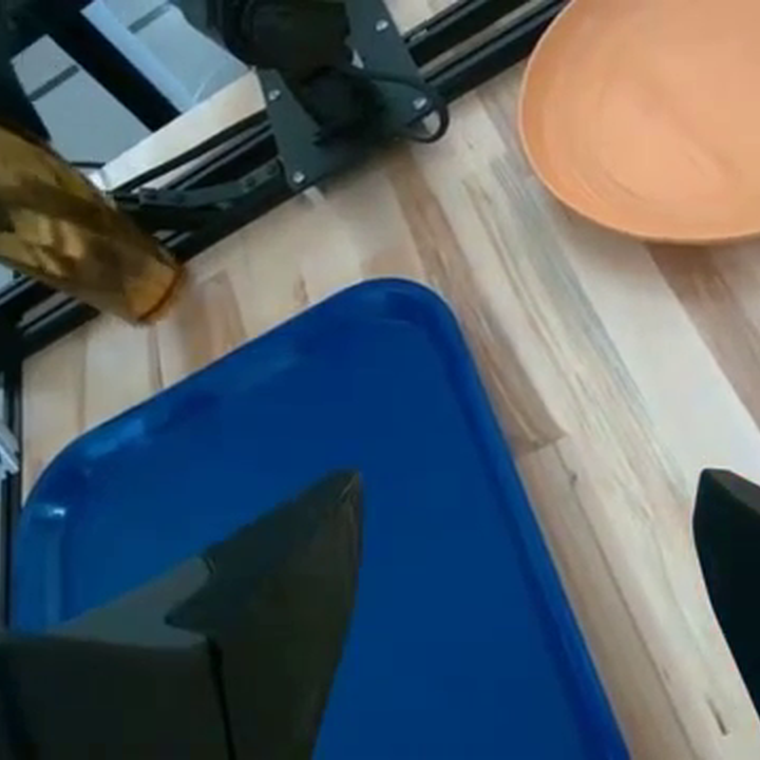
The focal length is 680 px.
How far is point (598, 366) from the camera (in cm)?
39.8
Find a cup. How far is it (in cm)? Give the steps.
Location: (36, 212)
Opposite edges: (23, 272), (72, 167)
Span in the image = √((72 - 23)² + (272 - 167)²) = 116 px
Physical span ≈ 8.0 cm
Distance from the camera = focal length · physical span / span in the image = 680 · 8.0 / 116 = 46.9 cm
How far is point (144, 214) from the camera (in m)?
0.540
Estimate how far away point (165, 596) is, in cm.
6.5
